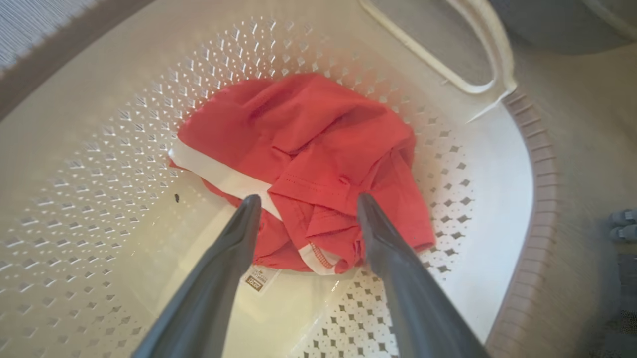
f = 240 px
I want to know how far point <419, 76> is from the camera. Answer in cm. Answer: 15.6 centimeters.
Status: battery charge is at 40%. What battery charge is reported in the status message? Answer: The reported battery charge is 40%.
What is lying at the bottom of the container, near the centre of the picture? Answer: It is a crumpled red garment with white stripes.
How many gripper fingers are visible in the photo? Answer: There are two gripper fingers visible.
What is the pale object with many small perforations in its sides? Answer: A laundry basket
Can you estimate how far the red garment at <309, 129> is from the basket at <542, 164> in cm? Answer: 14.9 centimeters.
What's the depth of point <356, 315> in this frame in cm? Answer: 19.4 centimeters.
